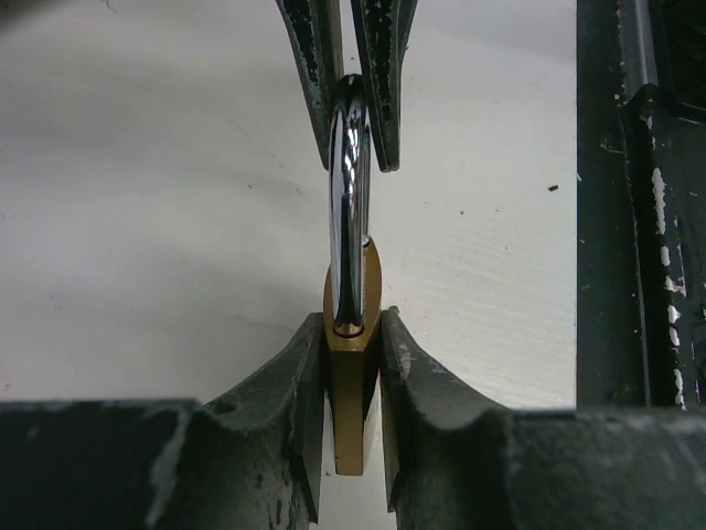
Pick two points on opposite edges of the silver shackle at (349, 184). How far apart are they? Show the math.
True span ≈ 6.1 cm
Edges: (349, 75), (349, 335)
Span in the image = 335 - 75 = 260 px
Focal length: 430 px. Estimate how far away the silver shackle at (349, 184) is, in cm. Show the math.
Depth = focal length * true span / span in the image = 430 * 6.1 / 260 = 10.1 cm
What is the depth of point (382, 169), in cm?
11.5
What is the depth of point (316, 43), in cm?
9.1
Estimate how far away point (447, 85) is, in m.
0.27
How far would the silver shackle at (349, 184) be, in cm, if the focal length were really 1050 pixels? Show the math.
Depth = focal length * true span / span in the image = 1050 * 6.1 / 260 = 24.6 cm
